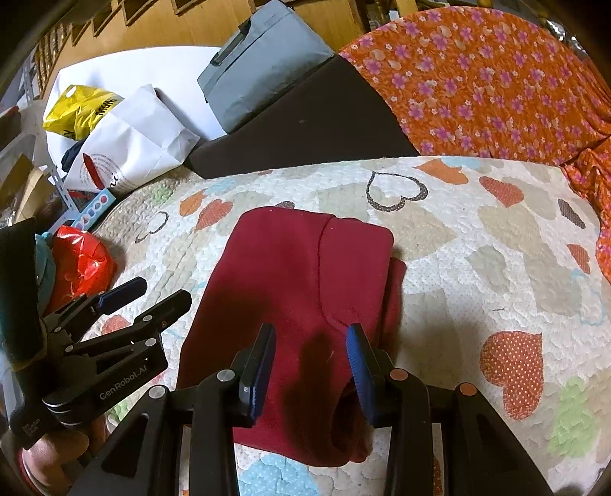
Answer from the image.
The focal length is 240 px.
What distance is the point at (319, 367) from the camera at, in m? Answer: Somewhere near 0.145 metres.
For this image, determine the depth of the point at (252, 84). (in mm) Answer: It's roughly 415 millimetres from the lens.
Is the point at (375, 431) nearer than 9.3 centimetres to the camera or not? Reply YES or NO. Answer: NO
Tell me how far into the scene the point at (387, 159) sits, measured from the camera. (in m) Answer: 0.443 metres, roughly.
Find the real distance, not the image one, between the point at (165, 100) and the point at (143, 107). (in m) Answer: Estimated: 0.136 metres.
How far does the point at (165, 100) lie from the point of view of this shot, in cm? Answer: Close to 55.6 centimetres.
